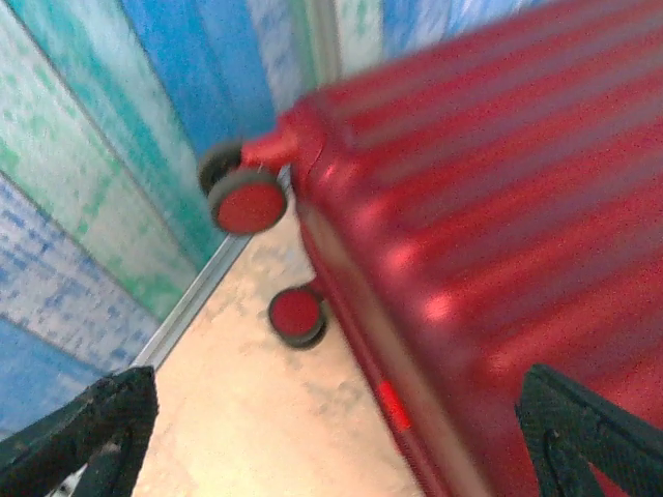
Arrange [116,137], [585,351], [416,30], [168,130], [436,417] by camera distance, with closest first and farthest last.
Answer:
[585,351], [436,417], [116,137], [168,130], [416,30]

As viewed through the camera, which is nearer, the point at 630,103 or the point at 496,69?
the point at 630,103

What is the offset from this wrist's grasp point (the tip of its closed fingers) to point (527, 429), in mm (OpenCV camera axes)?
(44, 8, -4)

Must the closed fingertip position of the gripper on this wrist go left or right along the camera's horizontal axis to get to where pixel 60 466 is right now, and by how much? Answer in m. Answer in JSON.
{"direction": "left", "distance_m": 0.045}

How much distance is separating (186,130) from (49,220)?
0.558ft

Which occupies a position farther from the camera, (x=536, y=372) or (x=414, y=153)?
(x=414, y=153)

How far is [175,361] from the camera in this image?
1.412 feet

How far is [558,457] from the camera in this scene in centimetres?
8.1

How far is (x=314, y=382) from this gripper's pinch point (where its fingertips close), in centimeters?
32.1

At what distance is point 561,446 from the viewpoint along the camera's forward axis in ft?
0.27

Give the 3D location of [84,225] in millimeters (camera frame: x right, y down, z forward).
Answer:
(-229, -22, 368)

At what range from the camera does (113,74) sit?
0.35m

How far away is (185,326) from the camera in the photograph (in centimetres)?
46.5

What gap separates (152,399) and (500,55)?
0.28 m

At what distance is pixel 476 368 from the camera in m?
0.15

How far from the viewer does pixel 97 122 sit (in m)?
0.35

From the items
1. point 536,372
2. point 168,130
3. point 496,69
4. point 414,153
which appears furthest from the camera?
point 168,130

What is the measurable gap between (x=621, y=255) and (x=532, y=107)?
10.2 cm

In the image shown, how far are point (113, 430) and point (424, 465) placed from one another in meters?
0.20

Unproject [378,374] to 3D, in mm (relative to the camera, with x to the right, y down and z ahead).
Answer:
(29, 80, 257)

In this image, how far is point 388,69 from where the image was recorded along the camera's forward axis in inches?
10.39

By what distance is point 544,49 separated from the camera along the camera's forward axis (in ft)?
0.85

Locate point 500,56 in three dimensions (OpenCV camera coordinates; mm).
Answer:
(108, -125, 259)

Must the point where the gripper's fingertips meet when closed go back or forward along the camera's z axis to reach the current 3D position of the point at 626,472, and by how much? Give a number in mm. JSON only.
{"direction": "back", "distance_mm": 34}

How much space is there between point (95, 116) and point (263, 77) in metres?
0.25

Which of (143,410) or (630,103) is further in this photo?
(630,103)

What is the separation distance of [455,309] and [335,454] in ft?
0.85
